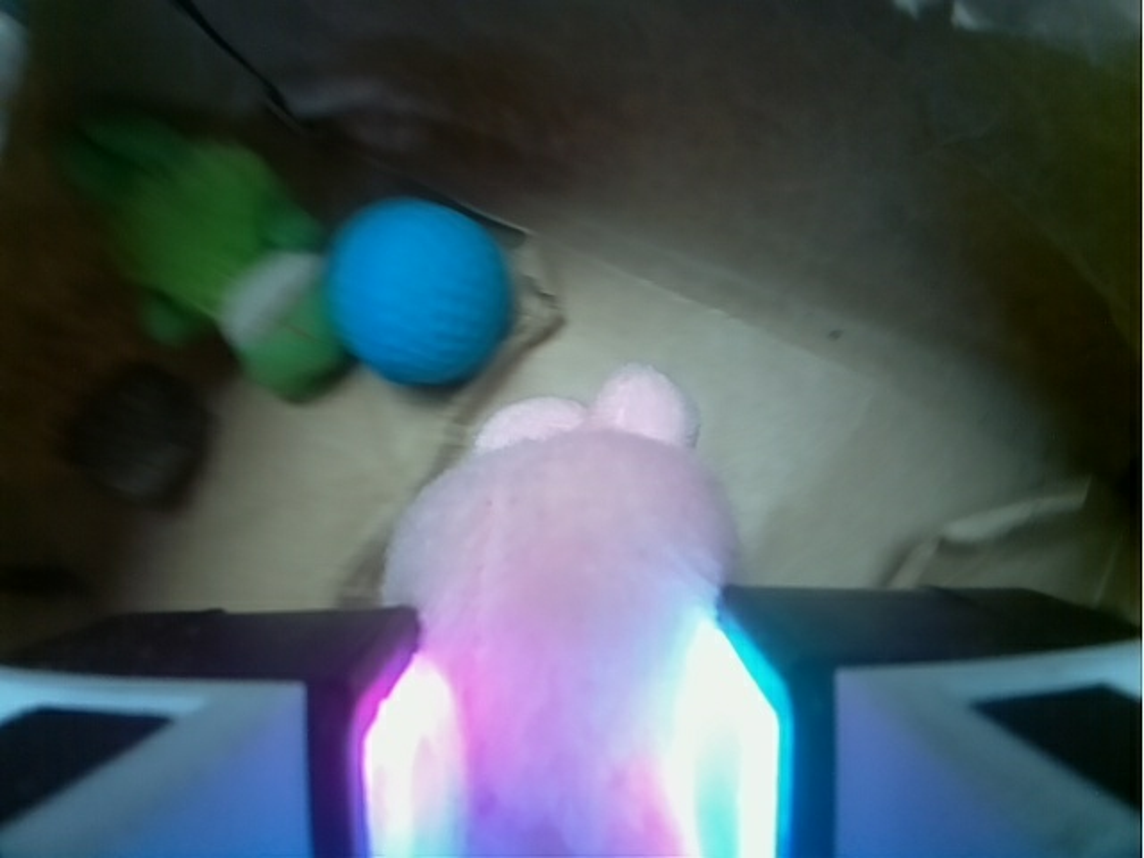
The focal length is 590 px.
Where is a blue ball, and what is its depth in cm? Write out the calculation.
Position in the image: (419, 277)
Edges: (420, 201), (420, 383)
Apparent span = 383 - 201 = 182 px
True span ≈ 3.9 cm
Depth = focal length * true span / apparent span = 590 * 3.9 / 182 = 12.6 cm
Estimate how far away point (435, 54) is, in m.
0.14
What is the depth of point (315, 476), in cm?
15.8
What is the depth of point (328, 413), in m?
0.16
